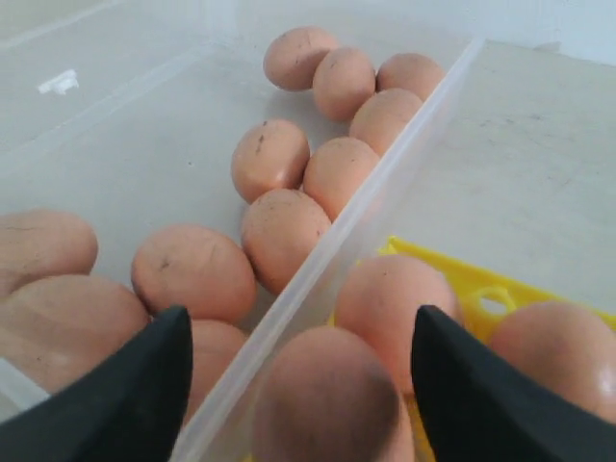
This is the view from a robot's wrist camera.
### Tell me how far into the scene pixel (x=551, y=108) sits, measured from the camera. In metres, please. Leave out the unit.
0.364

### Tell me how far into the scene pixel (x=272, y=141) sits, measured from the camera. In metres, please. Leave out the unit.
0.248

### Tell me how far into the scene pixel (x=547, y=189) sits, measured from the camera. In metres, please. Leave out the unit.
0.291

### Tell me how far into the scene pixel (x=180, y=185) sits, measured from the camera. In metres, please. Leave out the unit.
0.292

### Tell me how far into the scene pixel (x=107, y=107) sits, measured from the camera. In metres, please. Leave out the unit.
0.355

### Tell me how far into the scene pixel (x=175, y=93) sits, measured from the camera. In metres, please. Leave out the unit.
0.378

